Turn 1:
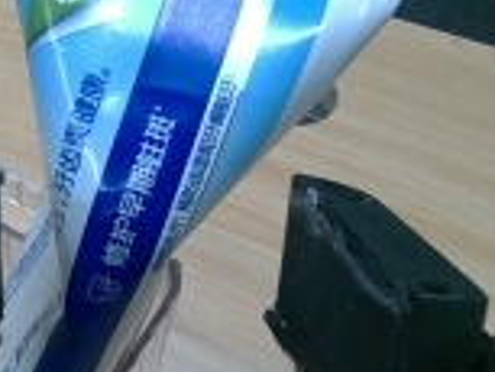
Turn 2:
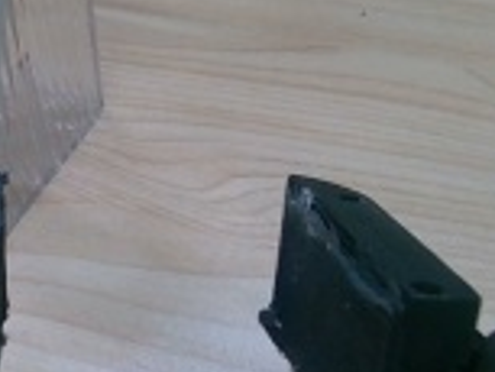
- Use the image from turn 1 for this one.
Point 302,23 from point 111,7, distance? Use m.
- 0.022 meters
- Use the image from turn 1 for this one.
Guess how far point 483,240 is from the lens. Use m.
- 0.317 meters
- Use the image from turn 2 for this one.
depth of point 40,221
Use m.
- 0.217 meters
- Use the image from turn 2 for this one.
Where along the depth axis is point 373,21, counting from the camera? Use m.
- 0.281 meters
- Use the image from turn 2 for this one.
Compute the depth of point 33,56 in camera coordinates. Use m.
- 0.195 meters
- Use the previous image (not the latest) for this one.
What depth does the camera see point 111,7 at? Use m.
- 0.083 meters
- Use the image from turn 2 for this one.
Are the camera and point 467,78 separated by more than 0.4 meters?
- no
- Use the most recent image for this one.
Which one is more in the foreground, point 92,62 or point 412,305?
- point 412,305
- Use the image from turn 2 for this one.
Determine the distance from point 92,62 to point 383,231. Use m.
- 0.163 meters
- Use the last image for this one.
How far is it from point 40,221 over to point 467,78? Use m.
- 0.151 meters
